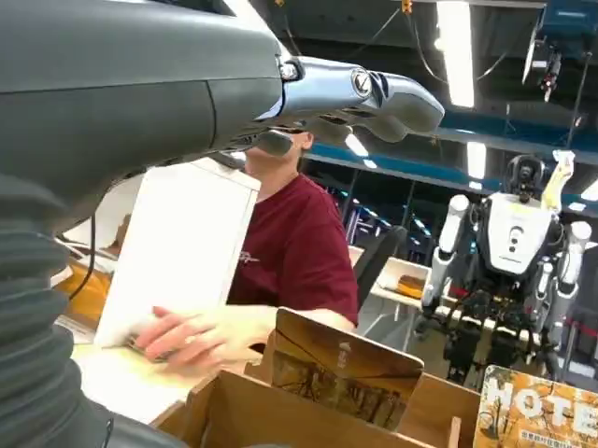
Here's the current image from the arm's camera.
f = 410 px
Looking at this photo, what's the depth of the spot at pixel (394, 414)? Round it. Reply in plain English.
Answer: The camera sees the spot at pixel (394, 414) at a depth of 14 cm.
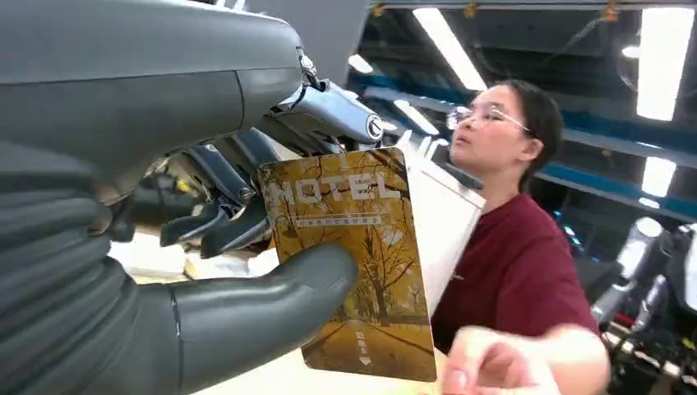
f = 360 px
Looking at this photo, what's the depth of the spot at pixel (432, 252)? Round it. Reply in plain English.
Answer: The camera sees the spot at pixel (432, 252) at a depth of 51 cm.
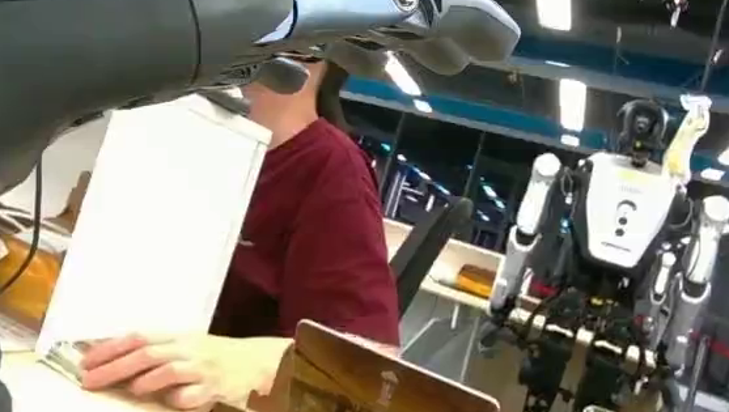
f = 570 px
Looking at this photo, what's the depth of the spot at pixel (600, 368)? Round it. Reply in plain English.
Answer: The camera sees the spot at pixel (600, 368) at a depth of 186 cm.
